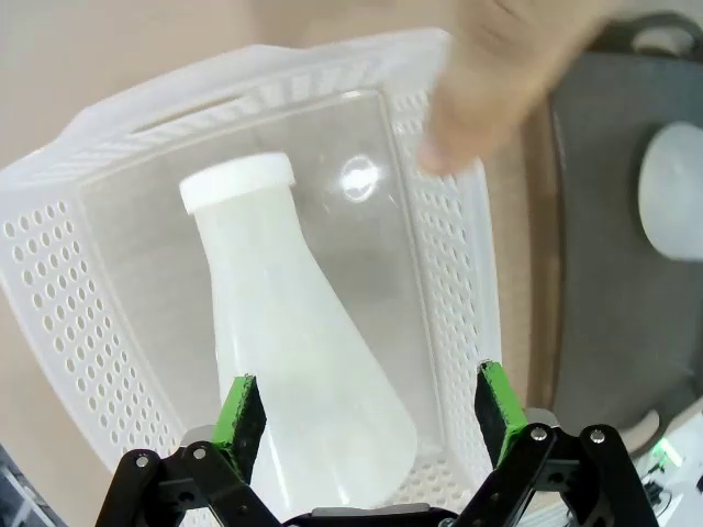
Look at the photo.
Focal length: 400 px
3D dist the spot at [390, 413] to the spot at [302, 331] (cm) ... 5.9
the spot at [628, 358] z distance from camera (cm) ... 29.8
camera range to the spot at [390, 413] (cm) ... 17.8
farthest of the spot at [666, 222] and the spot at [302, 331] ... spot at [666, 222]
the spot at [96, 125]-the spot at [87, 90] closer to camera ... spot at [96, 125]
